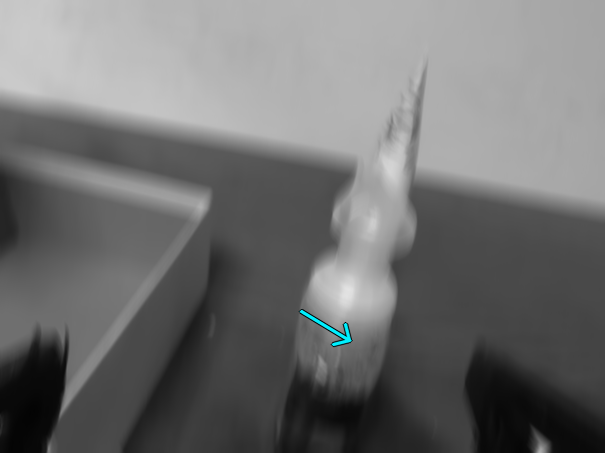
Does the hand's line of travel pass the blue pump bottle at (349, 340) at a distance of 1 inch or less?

no

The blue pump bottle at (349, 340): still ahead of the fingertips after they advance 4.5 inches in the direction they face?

no

